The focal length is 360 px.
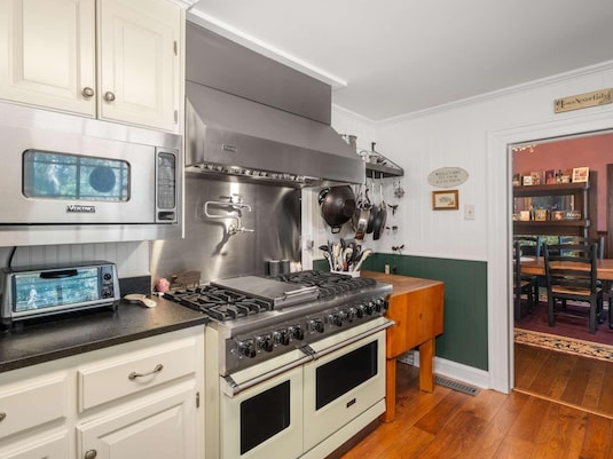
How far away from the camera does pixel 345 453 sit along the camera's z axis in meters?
2.05

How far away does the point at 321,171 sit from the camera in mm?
2123

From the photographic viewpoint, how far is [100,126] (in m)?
1.40

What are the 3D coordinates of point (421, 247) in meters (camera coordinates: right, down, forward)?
(1.01, 0.16, 3.25)

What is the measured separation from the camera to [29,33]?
4.06 feet

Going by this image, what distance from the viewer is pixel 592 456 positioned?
6.73ft

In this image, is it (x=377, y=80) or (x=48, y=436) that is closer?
(x=48, y=436)

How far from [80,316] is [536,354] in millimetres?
3816

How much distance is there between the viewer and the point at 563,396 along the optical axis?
2712mm

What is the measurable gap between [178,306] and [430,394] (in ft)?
6.81

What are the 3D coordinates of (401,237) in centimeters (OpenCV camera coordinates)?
(87, 7, 338)

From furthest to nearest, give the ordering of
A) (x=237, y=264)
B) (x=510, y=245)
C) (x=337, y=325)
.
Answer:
1. (x=510, y=245)
2. (x=237, y=264)
3. (x=337, y=325)

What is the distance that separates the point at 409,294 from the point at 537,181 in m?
4.95

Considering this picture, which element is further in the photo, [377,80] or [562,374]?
[562,374]

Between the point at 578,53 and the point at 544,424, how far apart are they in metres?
2.29

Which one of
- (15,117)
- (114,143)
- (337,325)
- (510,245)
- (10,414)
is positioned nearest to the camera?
(10,414)

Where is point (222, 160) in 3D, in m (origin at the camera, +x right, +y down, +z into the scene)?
(-0.39, -0.32, 1.66)

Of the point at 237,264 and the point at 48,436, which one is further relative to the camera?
the point at 237,264

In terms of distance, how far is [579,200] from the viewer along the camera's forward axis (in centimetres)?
588

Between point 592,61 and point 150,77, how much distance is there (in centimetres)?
260

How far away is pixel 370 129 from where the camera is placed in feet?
11.4

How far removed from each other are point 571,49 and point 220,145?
2.10 metres

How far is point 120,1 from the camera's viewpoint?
1.45 meters
